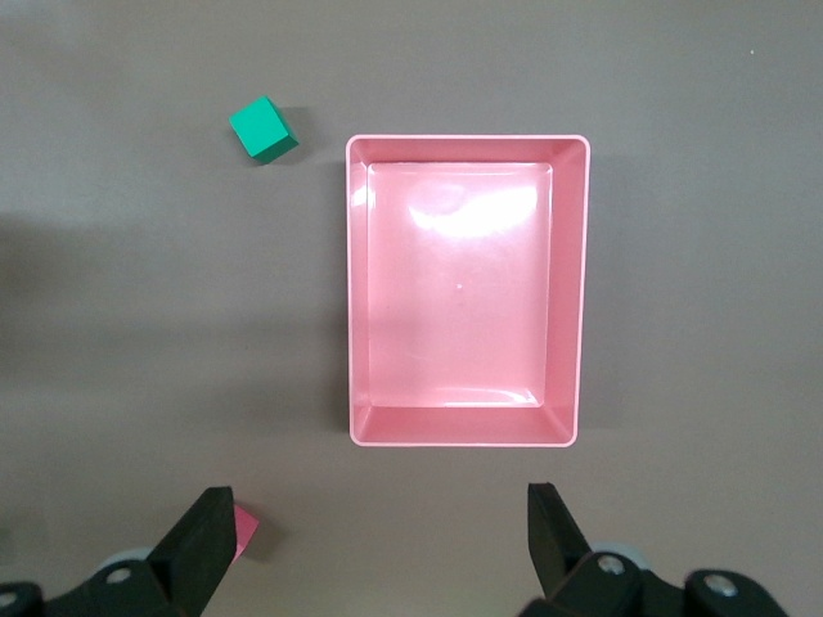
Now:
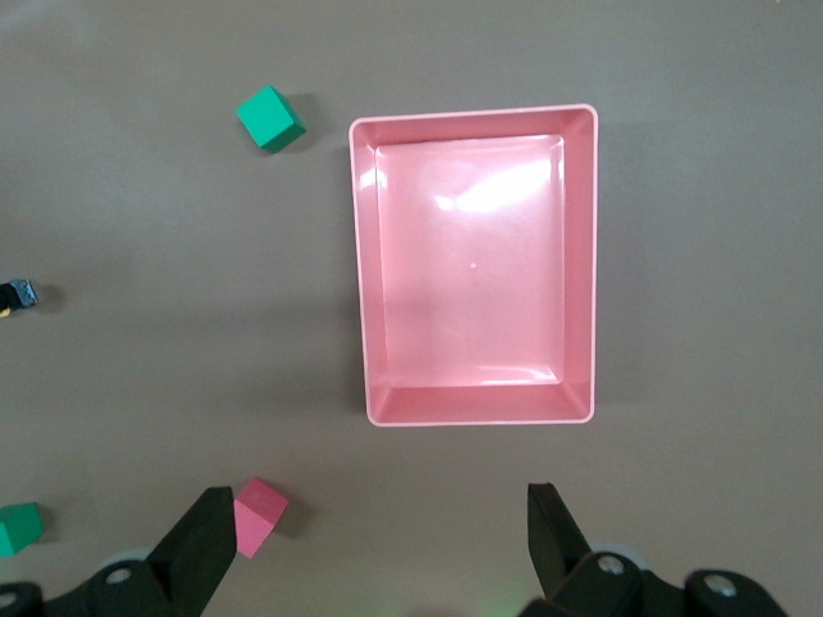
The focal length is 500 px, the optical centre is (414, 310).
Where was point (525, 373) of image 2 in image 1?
[506, 396]
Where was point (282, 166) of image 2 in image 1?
[271, 178]
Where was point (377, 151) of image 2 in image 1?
[369, 168]
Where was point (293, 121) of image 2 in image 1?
[287, 133]
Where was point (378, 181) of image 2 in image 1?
[369, 198]
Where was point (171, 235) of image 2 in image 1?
[151, 242]
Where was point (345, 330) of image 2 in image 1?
[327, 347]
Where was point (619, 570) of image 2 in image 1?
on the gripper
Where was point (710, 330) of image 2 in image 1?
[686, 359]
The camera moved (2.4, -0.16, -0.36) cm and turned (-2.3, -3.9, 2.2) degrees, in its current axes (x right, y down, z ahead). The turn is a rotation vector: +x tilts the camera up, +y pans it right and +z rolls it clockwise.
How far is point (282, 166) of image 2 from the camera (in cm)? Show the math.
Same point in image 1: (271, 178)
Lens distortion: small
Corrected for the turn = (271, 178) rotated by (2.3, 3.9, -2.2) degrees = (301, 164)
Shift in x = 301 − 282 = 19 px
Pixels from centre = 301 − 414 = -113 px
Depth = (focal length × move right − pixels from centre × move ahead) ÷ shift = (500 × 2.4 − (-113) × (-0.36)) ÷ 19 = (1200 − 40.68) ÷ 19 = 1159.32 ÷ 19 = 61.0 cm
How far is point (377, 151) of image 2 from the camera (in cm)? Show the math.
Same point in image 1: (369, 168)
Lens distortion: small
Corrected for the turn = (369, 168) rotated by (2.3, 3.9, -2.2) degrees = (397, 148)
Shift in x = 397 − 377 = 20 px
Pixels from centre = 397 − 414 = -17 px
Depth = (focal length × move right − pixels from centre × move ahead) ÷ shift = (500 × 2.4 − (-17) × (-0.36)) ÷ 20 = (1200 − 6.12) ÷ 20 = 1193.88 ÷ 20 = 59.7 cm
